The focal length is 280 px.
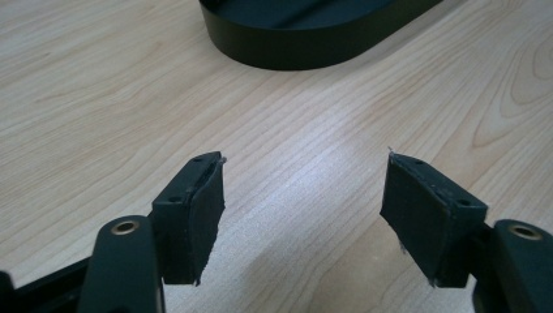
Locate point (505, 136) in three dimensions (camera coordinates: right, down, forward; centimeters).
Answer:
(12.3, -1.1, 15.1)

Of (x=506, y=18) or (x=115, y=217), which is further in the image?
(x=506, y=18)

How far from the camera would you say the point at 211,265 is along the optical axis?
0.13 metres

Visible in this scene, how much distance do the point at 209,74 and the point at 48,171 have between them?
0.11 meters

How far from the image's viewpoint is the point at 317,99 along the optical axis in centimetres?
17.9

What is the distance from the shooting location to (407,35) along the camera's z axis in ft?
0.69

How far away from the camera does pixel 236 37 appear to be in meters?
0.19

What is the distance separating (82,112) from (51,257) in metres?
0.10

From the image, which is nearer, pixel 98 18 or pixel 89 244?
pixel 89 244

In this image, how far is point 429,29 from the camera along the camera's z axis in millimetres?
211

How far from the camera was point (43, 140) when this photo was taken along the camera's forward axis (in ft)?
0.58

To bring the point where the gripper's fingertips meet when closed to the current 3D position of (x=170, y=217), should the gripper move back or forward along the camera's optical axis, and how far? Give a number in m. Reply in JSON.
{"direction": "back", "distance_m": 0.043}

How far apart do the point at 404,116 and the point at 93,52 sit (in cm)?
24.3

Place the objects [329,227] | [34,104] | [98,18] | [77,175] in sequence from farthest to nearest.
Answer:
1. [98,18]
2. [34,104]
3. [77,175]
4. [329,227]

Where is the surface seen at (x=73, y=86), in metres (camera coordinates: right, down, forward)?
(-0.150, -0.052, 0.207)

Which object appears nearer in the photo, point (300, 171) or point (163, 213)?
point (163, 213)

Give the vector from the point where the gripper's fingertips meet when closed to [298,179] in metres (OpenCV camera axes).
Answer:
(0.001, 0.004, 0.034)

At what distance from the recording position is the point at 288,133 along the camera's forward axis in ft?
0.54

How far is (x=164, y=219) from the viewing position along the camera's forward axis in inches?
2.77

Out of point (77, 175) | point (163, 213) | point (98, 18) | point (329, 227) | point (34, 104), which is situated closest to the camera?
point (163, 213)

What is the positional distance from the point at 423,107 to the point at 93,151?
199 mm

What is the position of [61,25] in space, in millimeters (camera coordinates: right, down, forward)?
(-200, -122, 261)

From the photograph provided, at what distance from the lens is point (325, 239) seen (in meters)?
0.13

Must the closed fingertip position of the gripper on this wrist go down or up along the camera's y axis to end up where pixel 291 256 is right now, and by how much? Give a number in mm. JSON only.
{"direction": "down", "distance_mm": 37}

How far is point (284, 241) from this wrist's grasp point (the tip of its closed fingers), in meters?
0.04

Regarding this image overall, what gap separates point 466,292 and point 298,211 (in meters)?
0.07

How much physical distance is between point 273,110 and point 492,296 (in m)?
0.14
